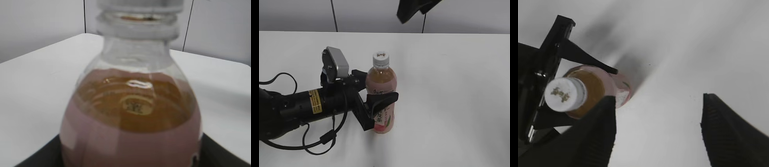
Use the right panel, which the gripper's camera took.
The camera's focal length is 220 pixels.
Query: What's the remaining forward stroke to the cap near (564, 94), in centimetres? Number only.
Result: 5.9
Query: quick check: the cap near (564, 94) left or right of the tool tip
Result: left
